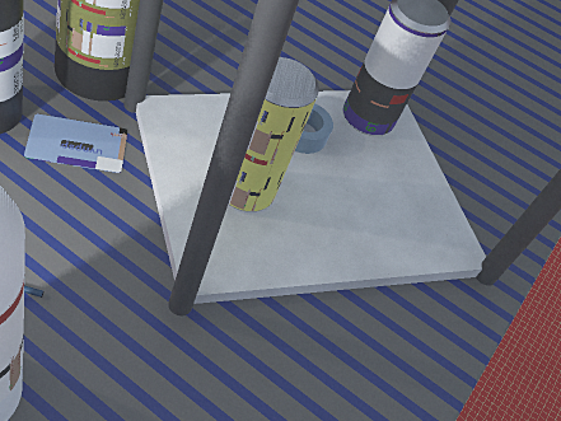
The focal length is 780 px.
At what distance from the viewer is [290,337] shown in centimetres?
62.0

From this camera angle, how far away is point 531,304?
1704mm

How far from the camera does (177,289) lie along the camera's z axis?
58.1cm

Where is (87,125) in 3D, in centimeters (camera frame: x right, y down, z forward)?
(-17.6, -7.8, 69.8)

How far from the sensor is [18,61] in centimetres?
62.3

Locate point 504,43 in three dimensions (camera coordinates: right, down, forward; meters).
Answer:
(0.257, -0.193, 0.944)

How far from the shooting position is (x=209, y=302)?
619 mm

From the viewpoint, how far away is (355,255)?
67.2 centimetres

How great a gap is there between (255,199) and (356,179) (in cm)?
11.9

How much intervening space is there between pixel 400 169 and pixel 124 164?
0.848 ft

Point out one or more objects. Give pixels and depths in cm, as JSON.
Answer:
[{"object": "card", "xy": [76, 143], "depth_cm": 68.2}, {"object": "can", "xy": [275, 135], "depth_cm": 59.3}]

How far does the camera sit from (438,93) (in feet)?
2.81

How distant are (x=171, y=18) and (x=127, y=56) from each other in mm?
148

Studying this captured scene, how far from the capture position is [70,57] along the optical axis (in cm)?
69.0
